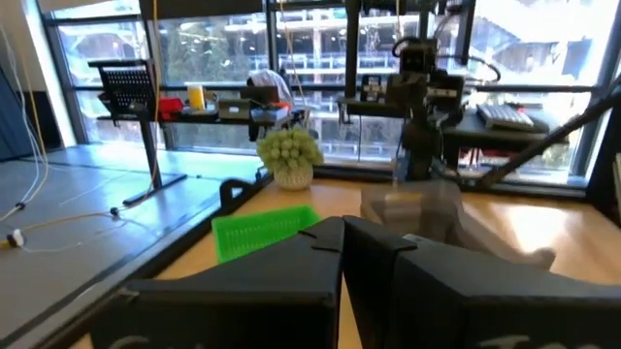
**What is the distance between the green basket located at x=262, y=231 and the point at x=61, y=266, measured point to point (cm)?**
248

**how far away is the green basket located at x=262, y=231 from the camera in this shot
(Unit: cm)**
51

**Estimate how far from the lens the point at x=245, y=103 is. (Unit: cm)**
224

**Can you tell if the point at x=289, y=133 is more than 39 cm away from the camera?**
yes

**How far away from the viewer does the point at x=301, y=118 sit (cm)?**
288

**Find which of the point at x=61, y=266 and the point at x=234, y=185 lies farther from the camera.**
point at x=61, y=266

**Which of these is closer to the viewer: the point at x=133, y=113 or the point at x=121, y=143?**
point at x=133, y=113

